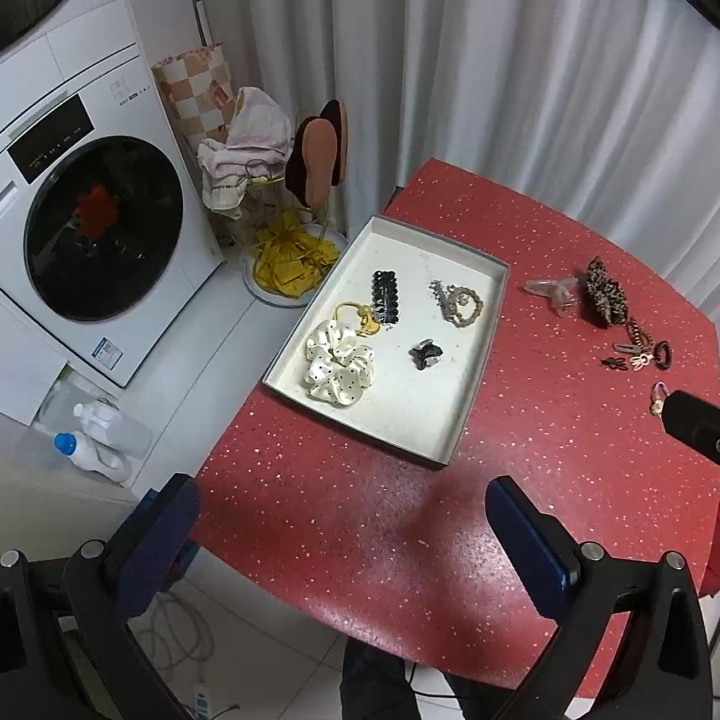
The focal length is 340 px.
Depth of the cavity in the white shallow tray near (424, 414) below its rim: 0.02 m
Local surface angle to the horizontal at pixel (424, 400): 1 degree
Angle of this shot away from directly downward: 27 degrees
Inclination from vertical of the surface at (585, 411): 90 degrees
